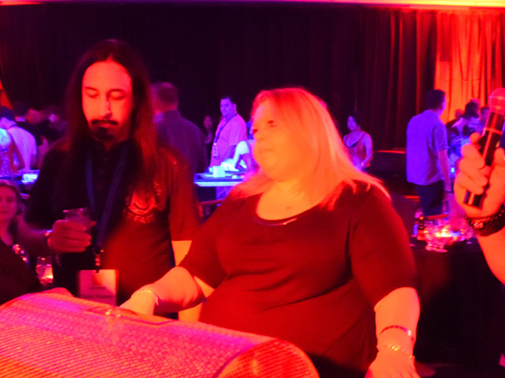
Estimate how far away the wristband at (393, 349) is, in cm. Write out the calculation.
Opposite edges: (377, 346), (413, 353)
Actual size ≈ 7.4 cm
Apparent size = √((413 − 377)² + (353 − 346)²) = 37 px
Focal length ≈ 770 px
Distance = focal length × actual size / apparent size = 770 × 7.4 / 37 = 154.0 cm
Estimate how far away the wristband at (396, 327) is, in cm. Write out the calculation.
Opposite edges: (382, 329), (415, 337)
Actual size ≈ 7.0 cm
Apparent size = √((415 − 382)² + (337 − 329)²) = 34 px
Distance = focal length × actual size / apparent size = 770 × 7.0 / 34 = 158.5 cm
